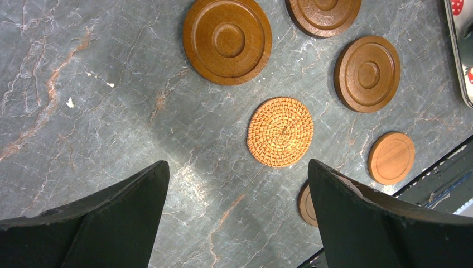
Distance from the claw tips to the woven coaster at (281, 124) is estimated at 7.6 in.
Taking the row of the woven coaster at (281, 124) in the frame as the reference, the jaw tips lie below it.
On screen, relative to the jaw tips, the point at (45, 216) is lower.
